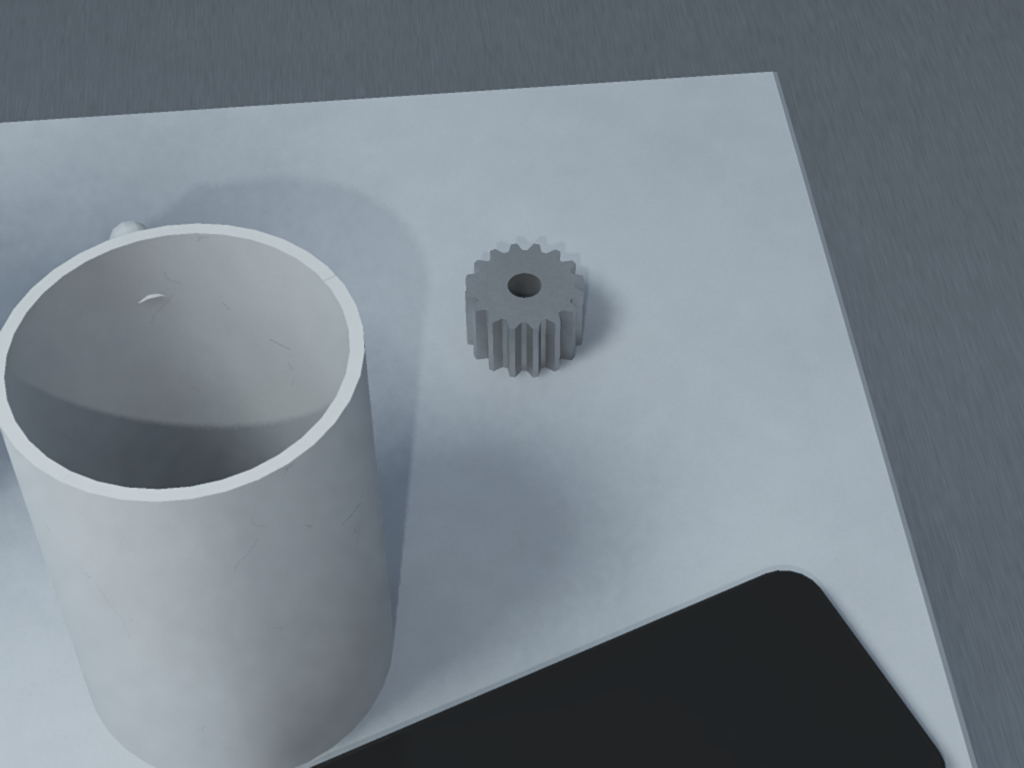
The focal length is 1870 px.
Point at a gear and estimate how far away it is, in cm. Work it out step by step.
Position in the image: (524, 310)
Edges: (524, 250), (524, 370)
Apparent span = 370 - 250 = 120 px
Physical span ≈ 3.4 cm
Distance = focal length * physical span / apparent span = 1870 * 3.4 / 120 = 53.0 cm
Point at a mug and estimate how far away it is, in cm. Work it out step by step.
Position in the image: (236, 564)
Edges: (28, 512), (377, 477)
Apparent span = sqrt((377 - 28)^2 + (512 - 477)^2) = 351 px
Physical span ≈ 7.4 cm
Distance = focal length * physical span / apparent span = 1870 * 7.4 / 351 = 39.4 cm
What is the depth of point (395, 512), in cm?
49.6
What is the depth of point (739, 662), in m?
0.46
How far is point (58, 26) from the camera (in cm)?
177.8
